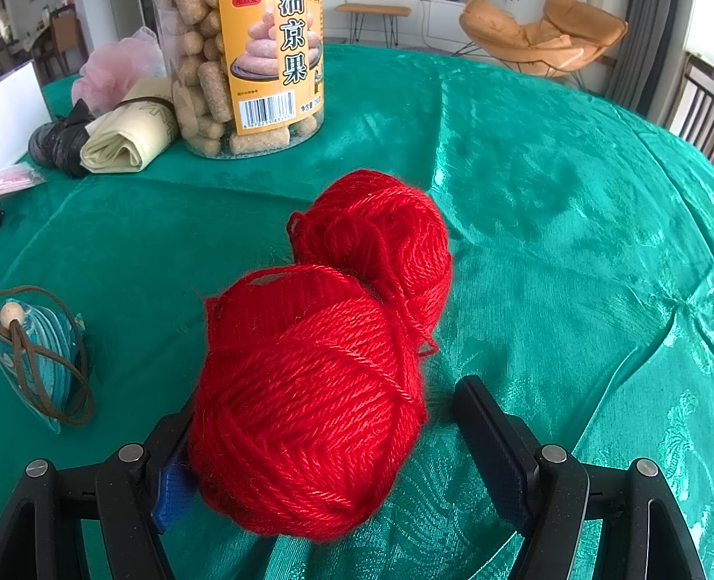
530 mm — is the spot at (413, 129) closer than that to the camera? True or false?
true

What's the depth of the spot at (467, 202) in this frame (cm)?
17.9 cm

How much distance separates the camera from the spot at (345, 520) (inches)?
2.6 in

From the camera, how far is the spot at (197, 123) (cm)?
18.7 cm

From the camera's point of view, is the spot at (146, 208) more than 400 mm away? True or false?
false

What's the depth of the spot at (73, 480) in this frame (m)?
0.054 m

